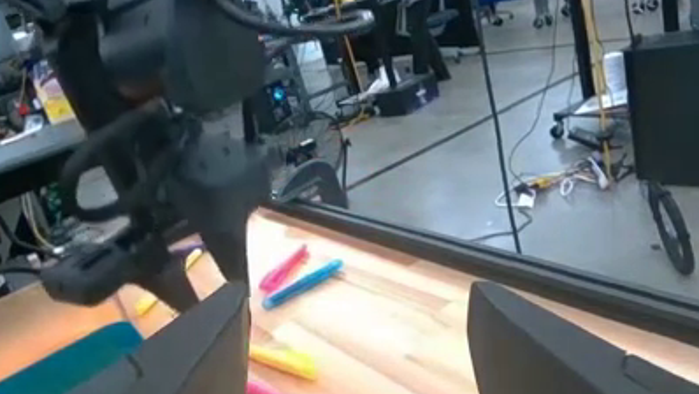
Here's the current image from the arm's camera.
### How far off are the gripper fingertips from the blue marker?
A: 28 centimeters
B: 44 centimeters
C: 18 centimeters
B

